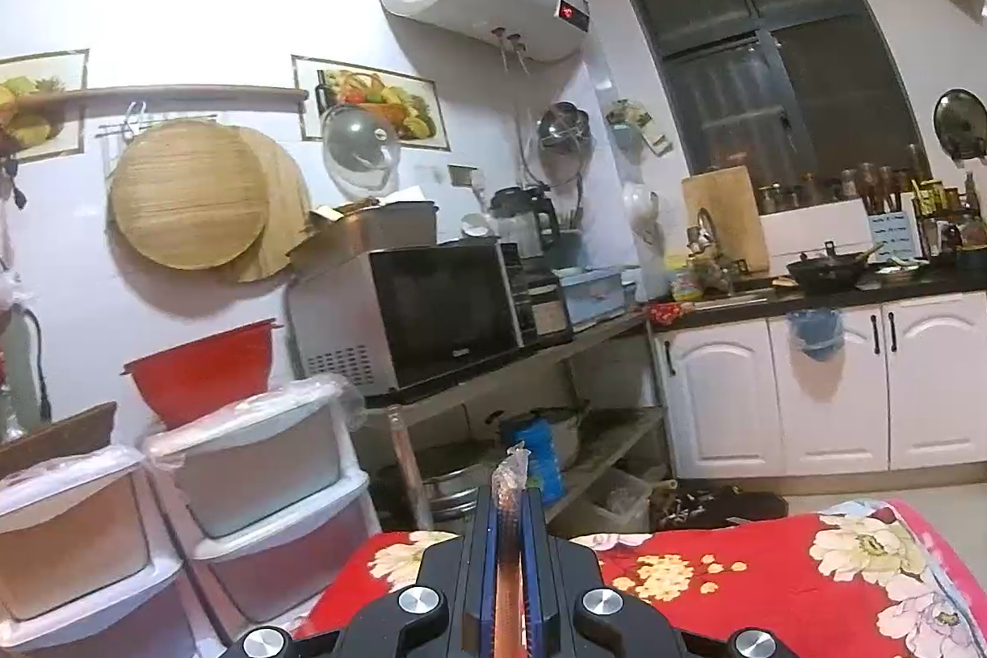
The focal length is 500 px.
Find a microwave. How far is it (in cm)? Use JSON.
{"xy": [406, 322], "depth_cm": 90.2}
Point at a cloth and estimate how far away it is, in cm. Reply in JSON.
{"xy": [868, 596], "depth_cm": 35.7}
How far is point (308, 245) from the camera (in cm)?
96.8
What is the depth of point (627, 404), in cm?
186.7
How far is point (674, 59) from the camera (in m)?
1.98
